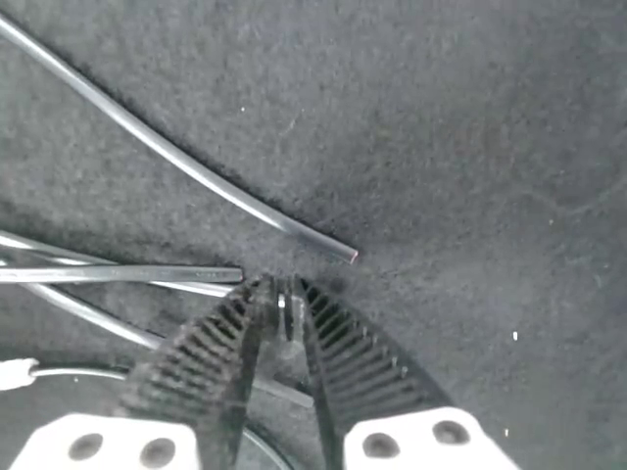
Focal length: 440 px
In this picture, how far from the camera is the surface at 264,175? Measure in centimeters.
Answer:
From where the picture was taken, the surface at 264,175 is about 12.7 cm away.
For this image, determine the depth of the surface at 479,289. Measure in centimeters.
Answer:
The z-distance from the camera to the surface at 479,289 is 13.4 cm.
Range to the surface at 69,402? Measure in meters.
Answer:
From where the picture was taken, the surface at 69,402 is about 0.162 m away.
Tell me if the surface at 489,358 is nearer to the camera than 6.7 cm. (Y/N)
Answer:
N
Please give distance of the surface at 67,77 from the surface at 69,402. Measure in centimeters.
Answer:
The distance of the surface at 67,77 from the surface at 69,402 is about 11.4 cm.
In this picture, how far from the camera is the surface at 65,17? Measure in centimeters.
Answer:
The distance between the lens and the surface at 65,17 is 11.7 cm.
